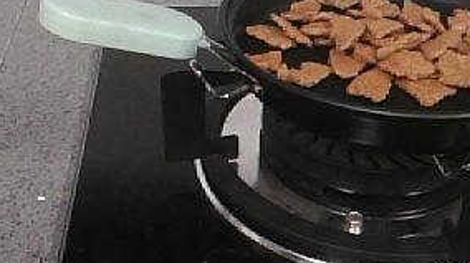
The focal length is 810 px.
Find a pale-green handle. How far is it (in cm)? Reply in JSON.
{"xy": [76, 14], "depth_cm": 30.2}
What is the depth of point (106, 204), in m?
0.391
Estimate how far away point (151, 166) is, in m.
0.415
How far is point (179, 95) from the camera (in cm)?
37.2
